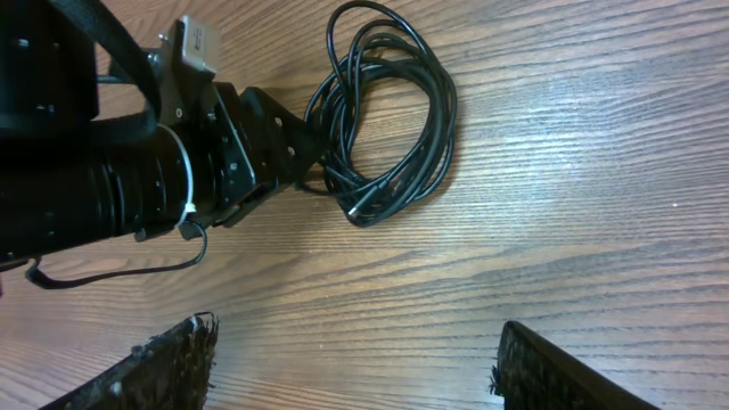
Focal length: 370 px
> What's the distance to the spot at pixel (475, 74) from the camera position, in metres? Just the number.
0.266
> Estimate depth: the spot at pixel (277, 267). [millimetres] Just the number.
345
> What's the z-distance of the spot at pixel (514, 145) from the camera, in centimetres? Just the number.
25.5
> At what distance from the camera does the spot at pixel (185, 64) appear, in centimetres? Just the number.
22.8
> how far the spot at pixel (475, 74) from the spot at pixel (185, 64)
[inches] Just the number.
7.7
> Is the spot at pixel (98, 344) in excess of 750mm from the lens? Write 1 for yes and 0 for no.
0
